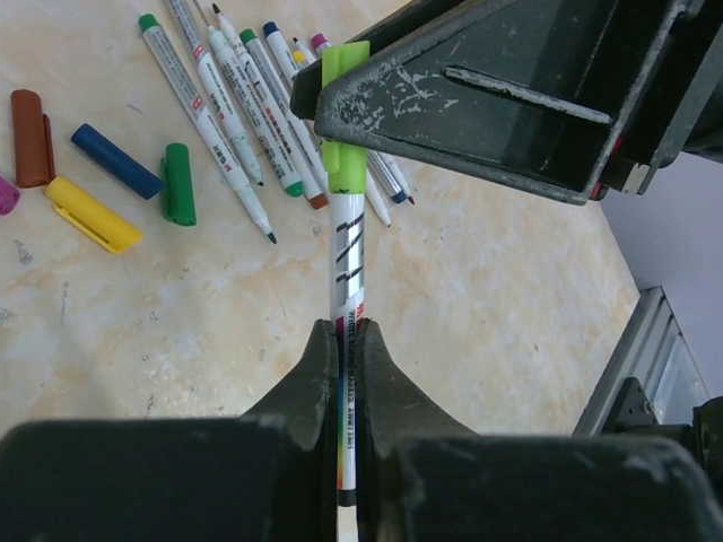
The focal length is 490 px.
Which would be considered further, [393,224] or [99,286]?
[393,224]

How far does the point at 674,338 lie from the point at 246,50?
673 millimetres

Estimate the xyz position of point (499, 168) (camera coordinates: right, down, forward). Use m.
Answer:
(0.038, -0.028, 0.136)

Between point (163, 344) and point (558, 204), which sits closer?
point (163, 344)

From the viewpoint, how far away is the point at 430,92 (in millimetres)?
125

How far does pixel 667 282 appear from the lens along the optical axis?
687 millimetres

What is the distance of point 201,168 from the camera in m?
0.257

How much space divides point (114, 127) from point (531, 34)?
193 mm

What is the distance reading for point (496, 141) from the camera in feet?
0.449

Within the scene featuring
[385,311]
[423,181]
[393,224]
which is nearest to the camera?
[385,311]

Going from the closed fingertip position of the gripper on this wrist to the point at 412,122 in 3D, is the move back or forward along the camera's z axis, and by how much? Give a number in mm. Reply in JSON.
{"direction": "back", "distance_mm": 22}

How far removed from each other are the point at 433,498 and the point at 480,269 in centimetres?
38.9

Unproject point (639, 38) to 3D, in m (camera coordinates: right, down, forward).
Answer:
(0.072, -0.060, 0.127)

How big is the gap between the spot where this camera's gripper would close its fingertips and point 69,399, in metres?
0.124

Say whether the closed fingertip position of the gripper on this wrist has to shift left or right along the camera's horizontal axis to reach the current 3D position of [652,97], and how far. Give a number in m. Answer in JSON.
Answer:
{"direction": "right", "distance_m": 0.087}

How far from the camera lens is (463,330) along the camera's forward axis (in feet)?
1.222

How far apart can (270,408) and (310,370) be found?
0.066 feet

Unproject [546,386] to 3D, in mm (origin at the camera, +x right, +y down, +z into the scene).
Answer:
(162, 101, 430)

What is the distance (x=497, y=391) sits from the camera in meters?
0.381

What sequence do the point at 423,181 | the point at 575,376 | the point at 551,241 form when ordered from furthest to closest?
the point at 551,241
the point at 575,376
the point at 423,181

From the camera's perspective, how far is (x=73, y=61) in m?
0.225

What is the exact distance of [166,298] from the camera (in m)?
0.227

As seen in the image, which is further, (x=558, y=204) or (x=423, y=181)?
(x=558, y=204)

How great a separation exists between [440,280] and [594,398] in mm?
242

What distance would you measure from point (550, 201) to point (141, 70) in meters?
0.431

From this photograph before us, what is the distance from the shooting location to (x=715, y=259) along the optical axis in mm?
640

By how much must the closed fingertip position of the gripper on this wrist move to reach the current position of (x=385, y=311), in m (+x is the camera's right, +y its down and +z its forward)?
(0.020, 0.007, 0.172)
